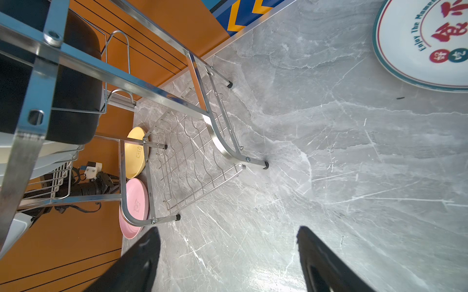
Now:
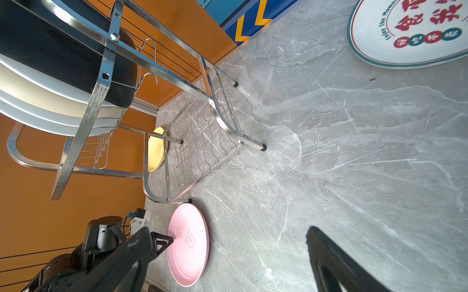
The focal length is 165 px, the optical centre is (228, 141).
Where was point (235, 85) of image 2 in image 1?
[229, 85]
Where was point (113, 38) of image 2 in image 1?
[51, 41]
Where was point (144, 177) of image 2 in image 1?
[121, 198]
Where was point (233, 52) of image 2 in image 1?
[225, 44]
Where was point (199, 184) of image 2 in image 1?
[188, 200]
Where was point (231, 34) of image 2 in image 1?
[223, 22]
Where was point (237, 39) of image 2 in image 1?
[230, 28]
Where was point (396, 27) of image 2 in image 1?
[433, 36]
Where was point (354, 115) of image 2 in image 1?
[377, 139]
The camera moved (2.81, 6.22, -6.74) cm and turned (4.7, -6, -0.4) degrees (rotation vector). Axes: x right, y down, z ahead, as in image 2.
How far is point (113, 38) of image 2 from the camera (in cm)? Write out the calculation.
Same point in image 1: (51, 41)
Lens distortion: small, but non-square pixels can throw off triangulation
Depth by eye: about 20.4 cm
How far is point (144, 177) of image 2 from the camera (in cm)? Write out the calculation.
Same point in image 1: (121, 198)
Lens distortion: small
Corrected for the turn = (121, 198) rotated by (-4.7, 6, 0.4) degrees = (141, 209)
Parallax in y = 209 - 177 = 32 px
Pixels from centre = 209 - 141 = 68 px
Depth = (focal length * move down - pixels from centre * move ahead) / parallax = (165 * 6.22 - 68 * (-6.74)) / 32 = (1026.3 - (-458.32)) / 32 = 1484.62 / 32 = 46.4 cm
